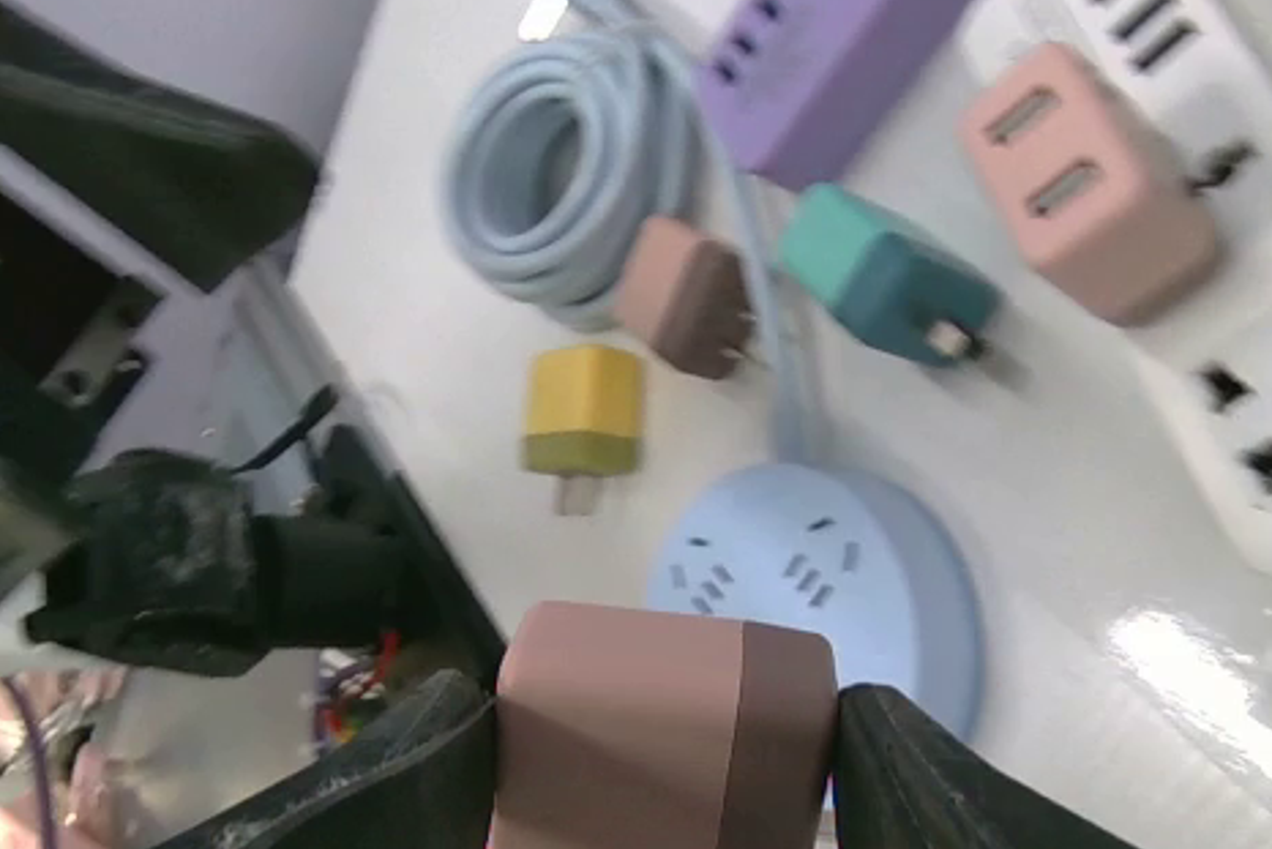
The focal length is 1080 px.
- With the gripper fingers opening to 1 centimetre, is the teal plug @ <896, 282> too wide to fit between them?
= Yes
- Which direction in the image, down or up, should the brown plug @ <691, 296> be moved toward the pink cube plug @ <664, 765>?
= down
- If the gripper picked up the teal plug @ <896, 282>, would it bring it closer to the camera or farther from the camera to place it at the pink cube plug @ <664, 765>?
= closer
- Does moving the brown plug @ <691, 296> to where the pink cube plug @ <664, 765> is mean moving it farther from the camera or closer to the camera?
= closer
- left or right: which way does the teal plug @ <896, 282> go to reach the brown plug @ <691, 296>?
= left
